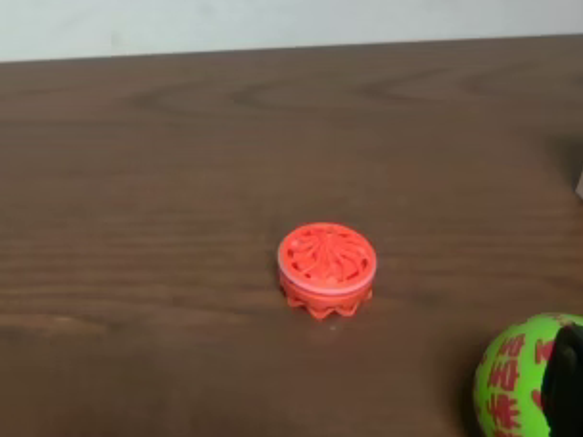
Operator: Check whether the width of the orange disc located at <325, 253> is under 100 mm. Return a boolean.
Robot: True
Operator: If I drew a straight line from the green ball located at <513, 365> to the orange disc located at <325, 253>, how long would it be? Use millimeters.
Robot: 118
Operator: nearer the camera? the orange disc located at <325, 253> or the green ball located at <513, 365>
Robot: green ball
